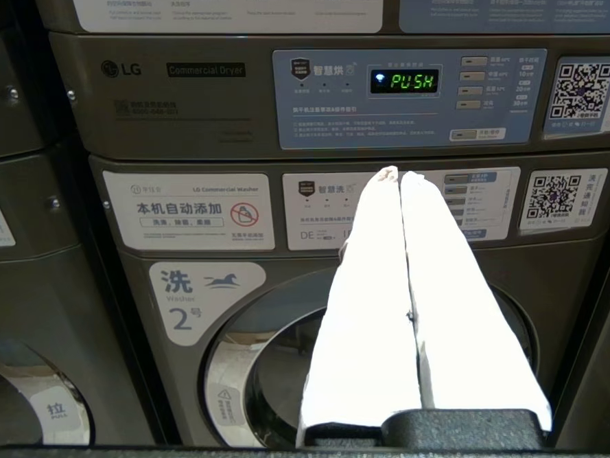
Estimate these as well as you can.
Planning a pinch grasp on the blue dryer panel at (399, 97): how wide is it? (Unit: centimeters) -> approximately 10.4cm
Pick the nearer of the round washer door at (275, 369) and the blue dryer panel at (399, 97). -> the blue dryer panel
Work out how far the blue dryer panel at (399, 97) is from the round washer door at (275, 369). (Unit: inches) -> approximately 18.0in
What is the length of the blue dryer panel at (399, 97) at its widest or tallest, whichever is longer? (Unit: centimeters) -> approximately 28.0cm
